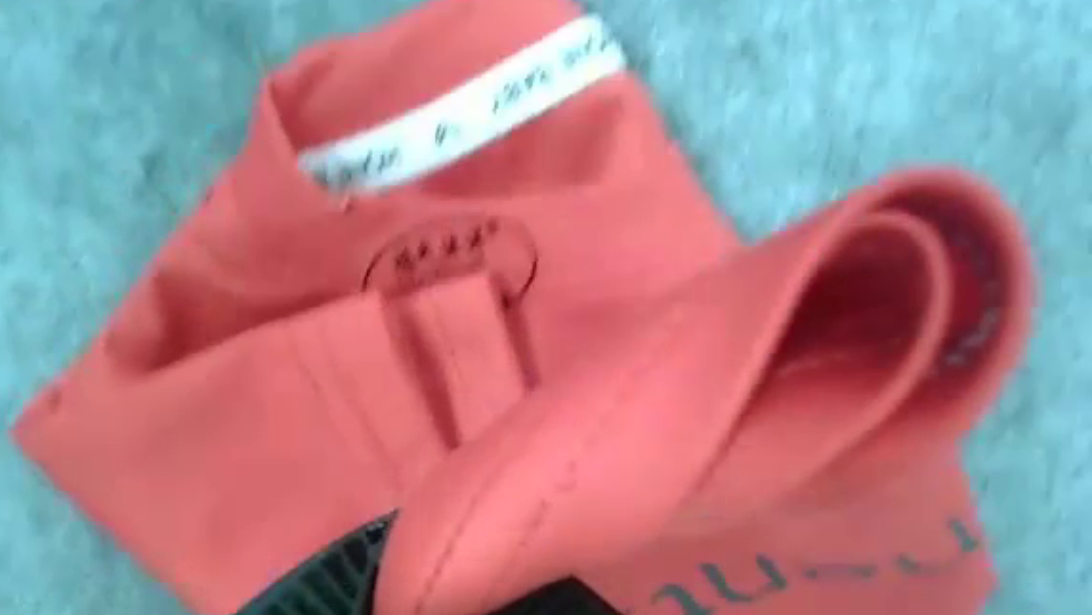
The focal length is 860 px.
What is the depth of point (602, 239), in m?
0.171
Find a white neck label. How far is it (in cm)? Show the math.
Position in the image: (453, 104)
Edges: (321, 184), (616, 41)
Span in pixels = sqrt((616 - 321)^2 + (184 - 41)^2) = 328 px
True span ≈ 6.5 cm
Depth = focal length * true span / span in pixels = 860 * 6.5 / 328 = 17.0 cm
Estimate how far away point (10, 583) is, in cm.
18.7
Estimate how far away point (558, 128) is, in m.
0.173
